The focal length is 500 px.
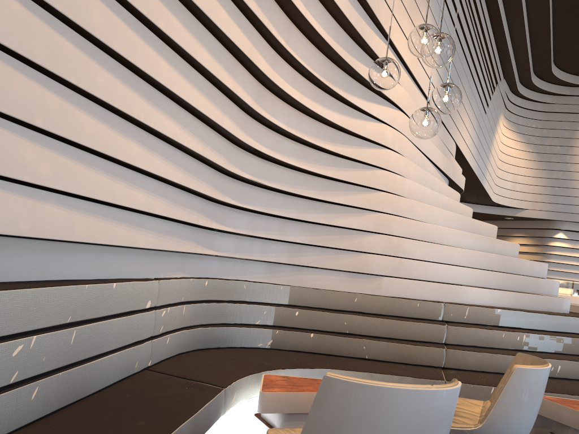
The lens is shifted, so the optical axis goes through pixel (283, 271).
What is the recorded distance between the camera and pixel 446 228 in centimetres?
480

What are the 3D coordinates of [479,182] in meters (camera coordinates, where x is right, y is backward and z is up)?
(3.45, -8.78, 1.56)

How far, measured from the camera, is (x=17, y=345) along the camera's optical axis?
1.75 m

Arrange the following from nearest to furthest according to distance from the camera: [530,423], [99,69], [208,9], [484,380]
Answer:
[99,69] < [208,9] < [530,423] < [484,380]

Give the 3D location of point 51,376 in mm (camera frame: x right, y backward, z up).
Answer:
(-922, -1977, -419)

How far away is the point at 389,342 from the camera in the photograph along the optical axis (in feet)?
13.5

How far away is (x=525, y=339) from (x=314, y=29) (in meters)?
3.25

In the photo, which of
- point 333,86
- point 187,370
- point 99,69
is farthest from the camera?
point 333,86

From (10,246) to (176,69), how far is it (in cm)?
106

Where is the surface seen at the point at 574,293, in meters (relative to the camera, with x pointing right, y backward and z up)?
(6.98, -11.98, -0.53)

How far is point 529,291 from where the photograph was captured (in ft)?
17.4

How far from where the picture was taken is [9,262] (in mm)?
1819

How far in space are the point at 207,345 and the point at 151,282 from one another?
40.1 inches

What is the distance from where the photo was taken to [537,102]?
10.9 meters

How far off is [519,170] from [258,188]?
926 centimetres

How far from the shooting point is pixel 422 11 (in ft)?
14.5

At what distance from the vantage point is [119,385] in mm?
2546

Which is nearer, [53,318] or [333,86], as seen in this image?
[53,318]

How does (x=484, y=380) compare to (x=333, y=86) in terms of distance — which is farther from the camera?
(x=484, y=380)

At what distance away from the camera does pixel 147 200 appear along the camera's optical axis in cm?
244

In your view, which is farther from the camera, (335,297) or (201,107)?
(335,297)

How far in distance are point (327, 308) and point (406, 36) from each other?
2350 mm

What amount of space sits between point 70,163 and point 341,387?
1.26 m
